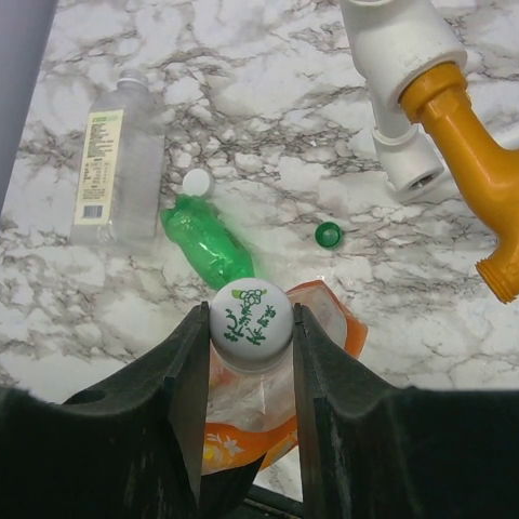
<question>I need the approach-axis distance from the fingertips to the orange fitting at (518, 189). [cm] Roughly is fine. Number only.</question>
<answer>4</answer>
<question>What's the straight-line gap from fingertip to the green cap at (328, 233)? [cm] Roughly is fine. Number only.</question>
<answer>34</answer>
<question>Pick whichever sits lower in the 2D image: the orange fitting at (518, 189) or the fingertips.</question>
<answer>The fingertips</answer>
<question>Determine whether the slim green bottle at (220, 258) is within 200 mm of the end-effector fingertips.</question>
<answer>No</answer>
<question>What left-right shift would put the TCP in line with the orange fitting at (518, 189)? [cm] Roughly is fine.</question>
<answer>10 to the right</answer>
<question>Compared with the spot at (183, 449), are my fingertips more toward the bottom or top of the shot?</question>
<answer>Top</answer>
